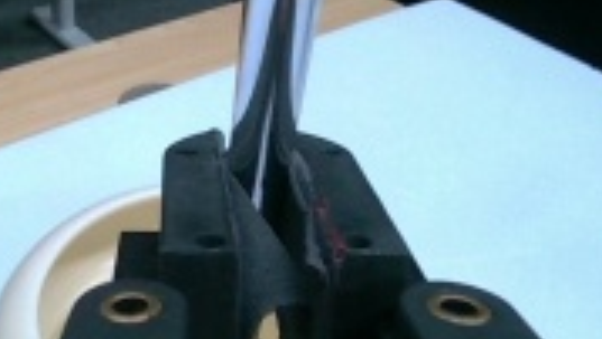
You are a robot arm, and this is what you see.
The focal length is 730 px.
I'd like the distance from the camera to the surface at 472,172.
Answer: The camera is 39.1 cm from the surface at 472,172.
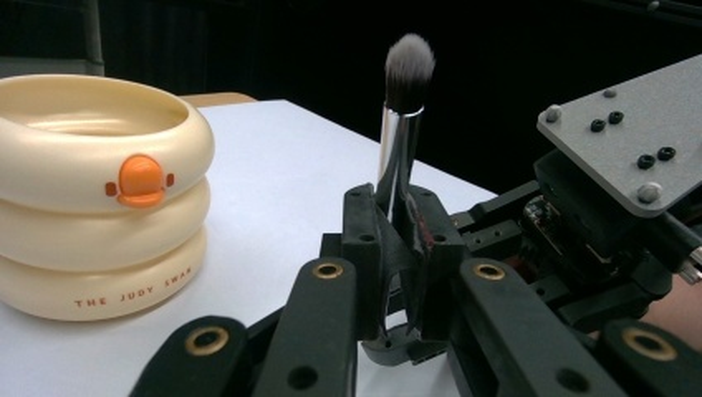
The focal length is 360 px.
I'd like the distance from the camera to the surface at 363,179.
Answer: The camera is 41.0 cm from the surface at 363,179.
